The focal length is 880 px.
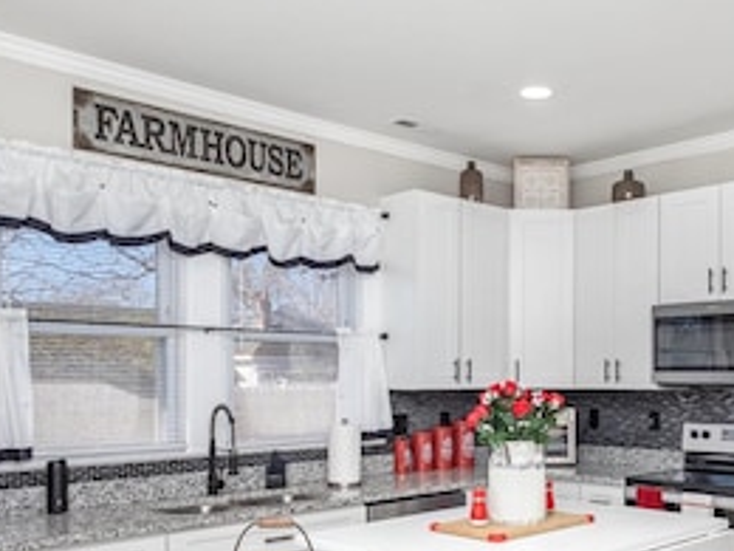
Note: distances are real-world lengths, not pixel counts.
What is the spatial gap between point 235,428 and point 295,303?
699 millimetres

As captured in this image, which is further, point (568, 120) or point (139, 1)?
point (568, 120)

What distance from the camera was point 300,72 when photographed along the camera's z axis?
3.99 m

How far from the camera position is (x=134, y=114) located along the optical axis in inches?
163

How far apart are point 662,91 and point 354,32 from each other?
145cm

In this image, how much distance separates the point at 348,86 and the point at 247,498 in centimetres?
189

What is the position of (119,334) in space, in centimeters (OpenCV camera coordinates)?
(-103, 28, 408)

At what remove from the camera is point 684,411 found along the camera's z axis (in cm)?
467

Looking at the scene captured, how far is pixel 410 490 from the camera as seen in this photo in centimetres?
409

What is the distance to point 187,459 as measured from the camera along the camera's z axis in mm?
4106

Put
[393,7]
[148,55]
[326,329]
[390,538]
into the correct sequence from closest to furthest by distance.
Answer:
1. [390,538]
2. [393,7]
3. [148,55]
4. [326,329]

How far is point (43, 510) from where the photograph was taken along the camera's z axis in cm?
366

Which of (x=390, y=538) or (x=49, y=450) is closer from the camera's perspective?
(x=390, y=538)

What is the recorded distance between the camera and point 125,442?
159 inches

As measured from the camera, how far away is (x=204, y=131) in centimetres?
434

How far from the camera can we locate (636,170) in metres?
5.08

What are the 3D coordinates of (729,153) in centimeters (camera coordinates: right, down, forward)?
(195, -66, 455)

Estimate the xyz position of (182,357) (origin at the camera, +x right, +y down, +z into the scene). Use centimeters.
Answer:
(-80, 39, 420)

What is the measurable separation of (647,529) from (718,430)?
224 cm

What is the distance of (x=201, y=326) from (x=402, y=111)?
4.61ft

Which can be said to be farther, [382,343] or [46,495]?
[382,343]

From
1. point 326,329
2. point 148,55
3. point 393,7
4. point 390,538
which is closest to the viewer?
point 390,538

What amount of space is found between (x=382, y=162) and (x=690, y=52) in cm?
193
